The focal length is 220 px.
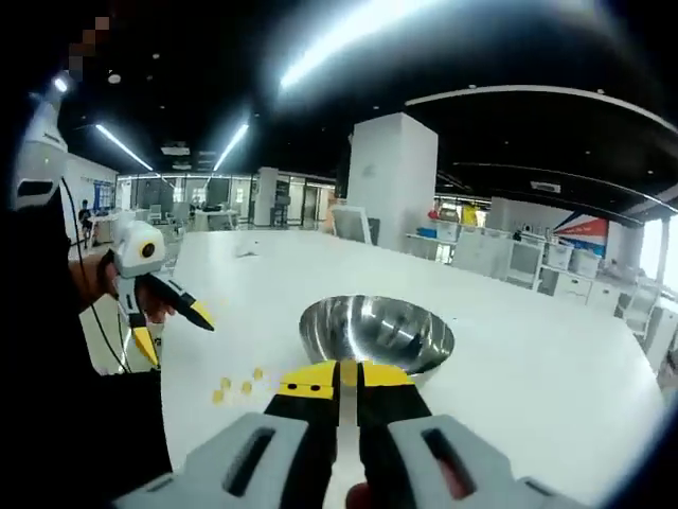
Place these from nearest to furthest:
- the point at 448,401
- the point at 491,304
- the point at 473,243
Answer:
1. the point at 448,401
2. the point at 491,304
3. the point at 473,243

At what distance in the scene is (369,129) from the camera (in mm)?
3246

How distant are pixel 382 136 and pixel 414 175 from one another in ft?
2.565

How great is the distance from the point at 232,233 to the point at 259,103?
9.226 ft

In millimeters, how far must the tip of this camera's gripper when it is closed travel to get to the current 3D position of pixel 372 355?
185

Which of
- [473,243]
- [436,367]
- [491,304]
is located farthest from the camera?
[473,243]

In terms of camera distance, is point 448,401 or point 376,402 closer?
point 376,402

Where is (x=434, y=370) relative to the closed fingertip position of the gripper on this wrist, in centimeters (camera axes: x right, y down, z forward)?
(7.7, 6.4, 7.0)

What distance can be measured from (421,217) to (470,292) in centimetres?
289.6

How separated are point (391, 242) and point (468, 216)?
3.789ft

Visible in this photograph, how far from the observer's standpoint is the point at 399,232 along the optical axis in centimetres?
313.8

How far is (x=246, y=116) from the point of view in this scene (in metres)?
3.295

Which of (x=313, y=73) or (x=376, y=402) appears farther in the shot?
(x=313, y=73)

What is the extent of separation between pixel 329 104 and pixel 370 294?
3.499 metres

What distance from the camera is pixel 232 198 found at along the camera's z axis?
608.7cm

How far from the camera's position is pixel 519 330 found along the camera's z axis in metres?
0.420

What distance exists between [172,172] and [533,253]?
828.3 centimetres

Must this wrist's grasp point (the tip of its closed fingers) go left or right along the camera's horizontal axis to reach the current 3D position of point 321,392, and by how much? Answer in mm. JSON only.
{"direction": "left", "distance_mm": 22}

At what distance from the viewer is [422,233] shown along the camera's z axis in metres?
2.826

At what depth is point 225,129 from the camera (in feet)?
12.461

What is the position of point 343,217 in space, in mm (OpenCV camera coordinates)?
(-44, -287, 1694)

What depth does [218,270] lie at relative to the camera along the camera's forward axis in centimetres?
66.6

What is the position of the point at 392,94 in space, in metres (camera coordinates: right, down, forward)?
(0.616, -2.304, 2.569)

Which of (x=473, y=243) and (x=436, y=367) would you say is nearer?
(x=436, y=367)

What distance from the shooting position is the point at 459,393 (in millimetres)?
248

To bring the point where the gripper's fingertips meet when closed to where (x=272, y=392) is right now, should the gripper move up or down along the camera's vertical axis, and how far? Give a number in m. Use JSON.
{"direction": "down", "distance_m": 0.120}

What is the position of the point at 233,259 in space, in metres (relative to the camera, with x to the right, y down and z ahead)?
(-0.475, 0.016, 0.830)
